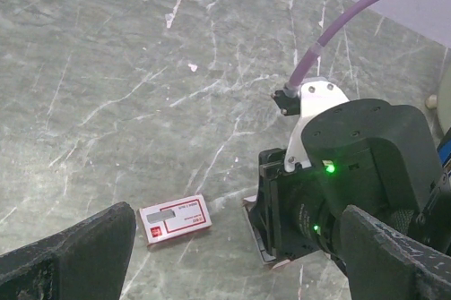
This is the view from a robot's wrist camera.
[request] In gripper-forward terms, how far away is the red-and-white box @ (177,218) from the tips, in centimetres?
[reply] 13.0 centimetres
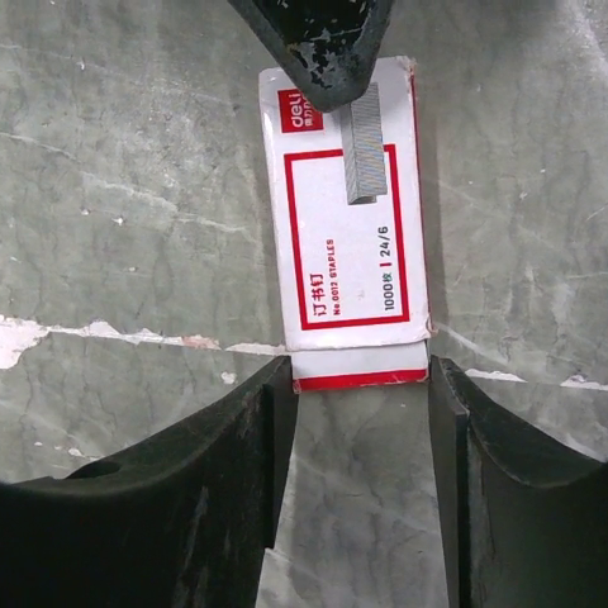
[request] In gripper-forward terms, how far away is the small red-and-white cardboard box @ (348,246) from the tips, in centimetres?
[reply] 1.5 centimetres
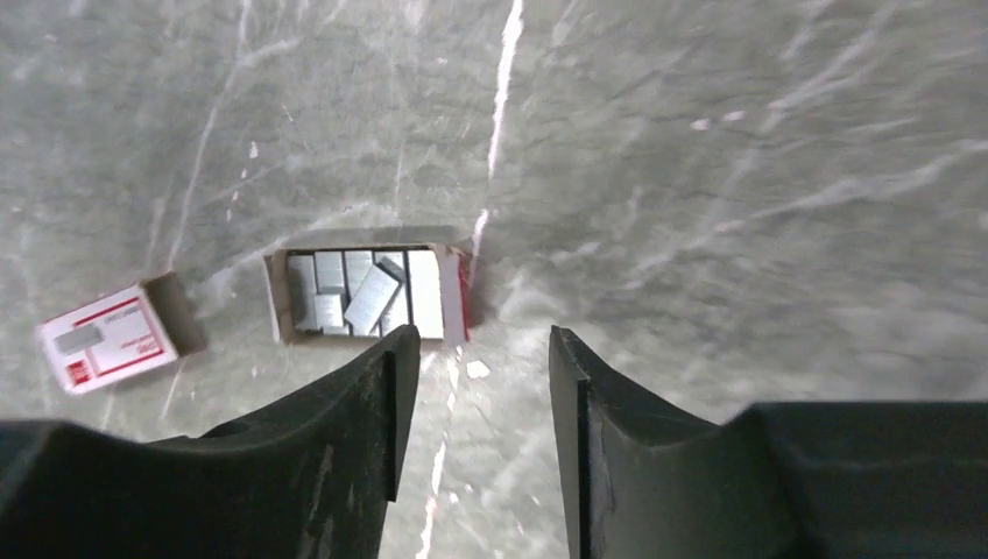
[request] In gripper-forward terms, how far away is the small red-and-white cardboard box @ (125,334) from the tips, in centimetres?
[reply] 4.0 centimetres
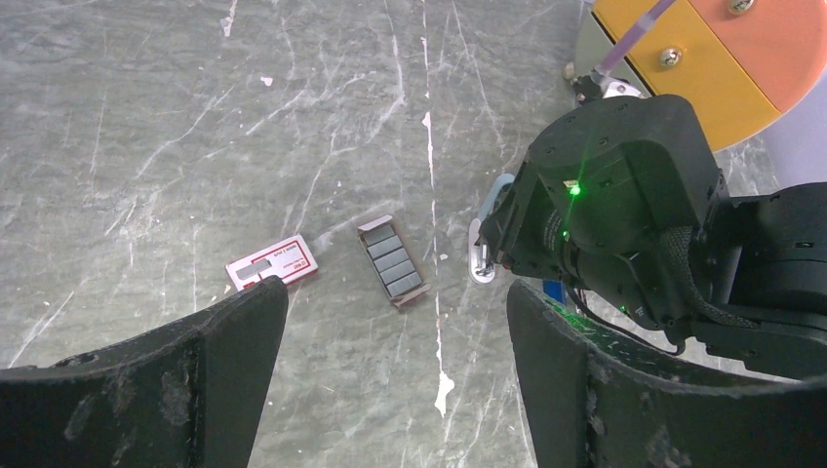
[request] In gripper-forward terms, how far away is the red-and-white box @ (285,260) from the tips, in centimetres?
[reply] 13.3 centimetres
